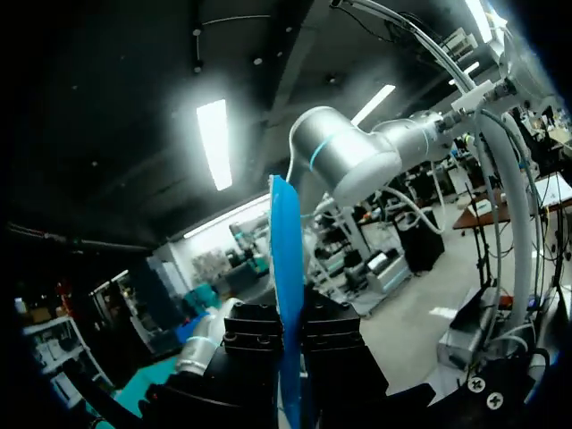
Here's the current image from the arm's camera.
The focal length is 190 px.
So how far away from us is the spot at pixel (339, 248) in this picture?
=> 146.0 in.
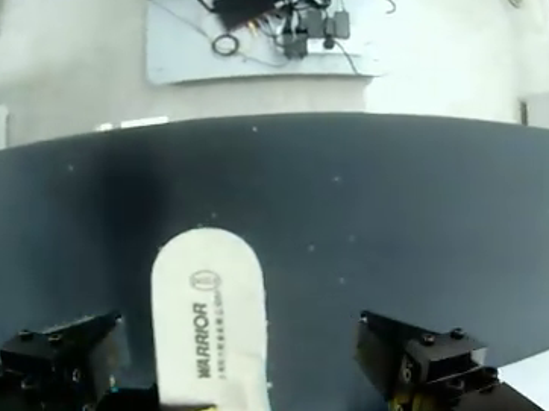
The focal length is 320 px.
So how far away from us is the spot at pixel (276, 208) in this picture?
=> 13.2 in.
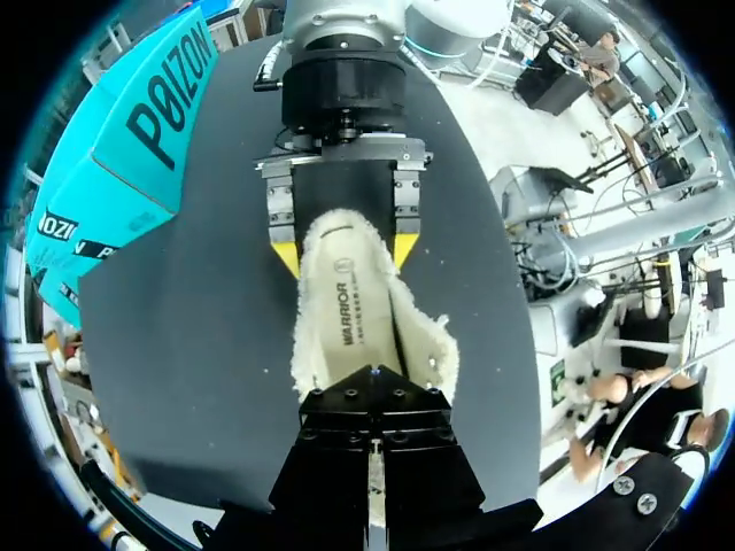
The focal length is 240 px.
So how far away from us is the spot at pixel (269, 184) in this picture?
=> 6.3 in.
